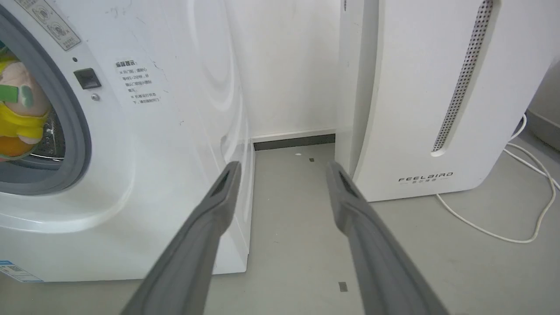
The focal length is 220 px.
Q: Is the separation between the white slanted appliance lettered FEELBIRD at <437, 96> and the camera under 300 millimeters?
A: nope
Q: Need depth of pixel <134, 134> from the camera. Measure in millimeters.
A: 265 millimeters
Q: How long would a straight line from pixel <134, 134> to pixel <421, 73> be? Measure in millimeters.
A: 471 millimeters
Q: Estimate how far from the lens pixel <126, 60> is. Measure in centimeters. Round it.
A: 21 centimeters
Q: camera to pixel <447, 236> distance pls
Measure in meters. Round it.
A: 0.54 meters
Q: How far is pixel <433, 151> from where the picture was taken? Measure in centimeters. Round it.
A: 52 centimeters
